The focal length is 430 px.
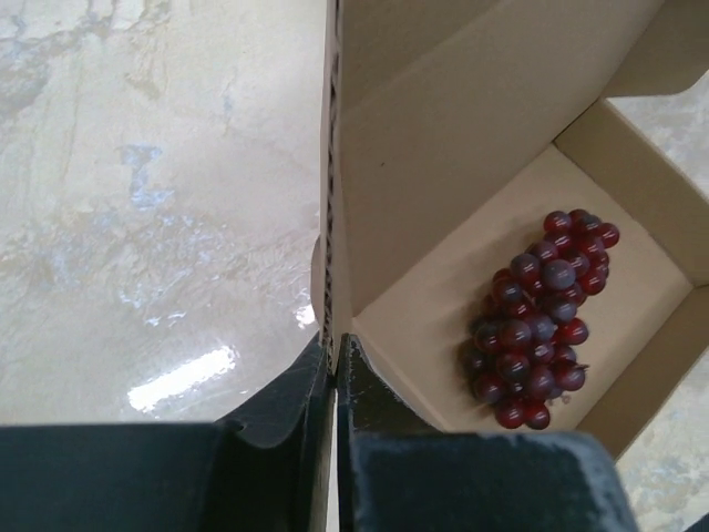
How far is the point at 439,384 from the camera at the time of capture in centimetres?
32.8

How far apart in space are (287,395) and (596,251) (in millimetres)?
302

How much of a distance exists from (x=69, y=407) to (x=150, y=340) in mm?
68

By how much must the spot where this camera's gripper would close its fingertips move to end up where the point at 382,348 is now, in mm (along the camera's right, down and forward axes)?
(24, 36, 181)

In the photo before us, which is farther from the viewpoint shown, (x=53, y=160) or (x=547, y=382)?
(x=53, y=160)

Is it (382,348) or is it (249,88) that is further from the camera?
(249,88)

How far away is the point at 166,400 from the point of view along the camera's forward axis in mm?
304

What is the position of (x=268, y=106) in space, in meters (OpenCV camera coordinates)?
(-0.078, -0.136, 0.361)

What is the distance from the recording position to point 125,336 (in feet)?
1.016

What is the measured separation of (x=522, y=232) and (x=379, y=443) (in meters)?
0.359

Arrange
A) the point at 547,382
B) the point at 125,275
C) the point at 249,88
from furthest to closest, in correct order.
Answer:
the point at 249,88 → the point at 125,275 → the point at 547,382

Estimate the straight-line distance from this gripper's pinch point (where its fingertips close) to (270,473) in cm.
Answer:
10.4

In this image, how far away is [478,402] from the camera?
328 millimetres

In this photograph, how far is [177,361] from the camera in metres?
0.310

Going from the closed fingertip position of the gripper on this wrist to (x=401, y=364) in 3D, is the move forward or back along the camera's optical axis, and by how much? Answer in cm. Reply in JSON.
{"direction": "forward", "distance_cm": 18.0}

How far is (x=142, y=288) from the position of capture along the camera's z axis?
318mm

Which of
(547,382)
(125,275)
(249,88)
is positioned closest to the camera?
(547,382)

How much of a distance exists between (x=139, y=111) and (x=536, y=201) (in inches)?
13.35

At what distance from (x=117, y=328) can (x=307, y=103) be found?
0.232 metres

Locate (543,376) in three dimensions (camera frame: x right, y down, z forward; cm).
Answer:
(12.5, 7.3, 29.6)

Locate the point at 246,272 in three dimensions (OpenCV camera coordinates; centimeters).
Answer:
(-8.8, 0.2, 33.0)

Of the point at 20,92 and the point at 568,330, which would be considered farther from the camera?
the point at 20,92

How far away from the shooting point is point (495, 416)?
0.315 meters

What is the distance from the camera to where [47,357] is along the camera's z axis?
0.301 meters

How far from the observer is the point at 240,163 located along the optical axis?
0.348 m

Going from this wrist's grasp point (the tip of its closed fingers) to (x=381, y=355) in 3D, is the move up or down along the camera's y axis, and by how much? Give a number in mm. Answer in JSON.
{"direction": "down", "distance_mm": 40}

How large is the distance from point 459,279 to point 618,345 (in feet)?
0.468
